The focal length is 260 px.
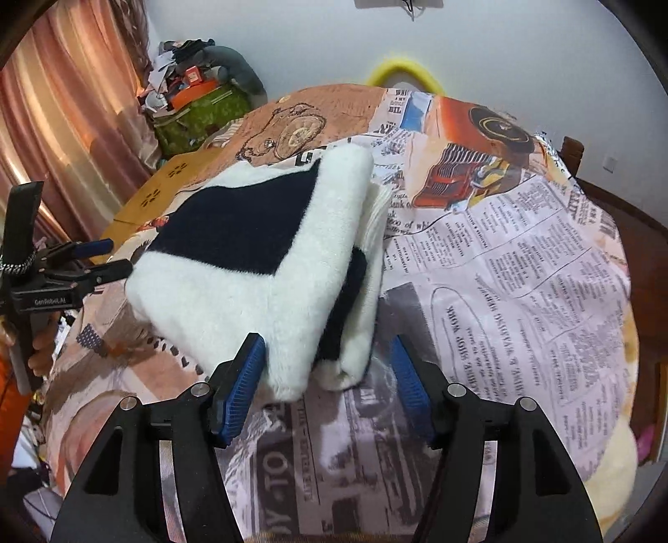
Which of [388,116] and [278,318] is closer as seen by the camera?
[278,318]

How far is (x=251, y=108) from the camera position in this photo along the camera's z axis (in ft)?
4.756

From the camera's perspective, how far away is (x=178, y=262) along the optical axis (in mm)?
181

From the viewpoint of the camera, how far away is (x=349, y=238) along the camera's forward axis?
14.7 cm

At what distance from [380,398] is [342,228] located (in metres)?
0.107

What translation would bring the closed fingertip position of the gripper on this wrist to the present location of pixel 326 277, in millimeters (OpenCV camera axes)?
(-1, -36, 4)

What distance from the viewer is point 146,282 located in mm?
178

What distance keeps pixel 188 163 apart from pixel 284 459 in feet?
2.870

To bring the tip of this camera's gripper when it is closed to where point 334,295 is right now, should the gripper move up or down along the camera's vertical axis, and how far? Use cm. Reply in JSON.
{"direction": "up", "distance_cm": 2.7}

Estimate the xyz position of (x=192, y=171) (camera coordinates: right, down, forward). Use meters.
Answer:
(-0.404, -0.321, 0.660)

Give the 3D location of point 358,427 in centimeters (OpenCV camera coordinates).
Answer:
(1.9, 9.1, 13.8)

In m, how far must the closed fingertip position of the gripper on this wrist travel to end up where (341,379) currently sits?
0.035

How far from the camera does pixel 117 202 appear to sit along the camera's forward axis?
1199mm

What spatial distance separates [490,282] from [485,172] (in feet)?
0.408

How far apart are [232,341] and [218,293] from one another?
0.035m

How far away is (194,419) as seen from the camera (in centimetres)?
6.2

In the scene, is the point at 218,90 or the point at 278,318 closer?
the point at 278,318

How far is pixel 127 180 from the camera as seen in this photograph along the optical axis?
4.015 ft

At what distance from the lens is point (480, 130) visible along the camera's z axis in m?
0.376

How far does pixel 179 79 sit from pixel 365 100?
1498mm

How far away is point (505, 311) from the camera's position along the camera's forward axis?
140 mm

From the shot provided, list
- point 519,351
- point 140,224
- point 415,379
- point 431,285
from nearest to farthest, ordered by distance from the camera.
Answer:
point 415,379, point 519,351, point 431,285, point 140,224

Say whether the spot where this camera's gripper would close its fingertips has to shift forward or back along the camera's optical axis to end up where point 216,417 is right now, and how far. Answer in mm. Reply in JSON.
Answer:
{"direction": "back", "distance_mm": 62}

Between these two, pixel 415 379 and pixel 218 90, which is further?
pixel 218 90

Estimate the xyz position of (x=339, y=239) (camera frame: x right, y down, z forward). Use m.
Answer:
(0.008, -0.021, 0.144)

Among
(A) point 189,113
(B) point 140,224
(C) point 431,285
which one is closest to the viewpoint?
(C) point 431,285

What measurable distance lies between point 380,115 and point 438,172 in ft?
1.097
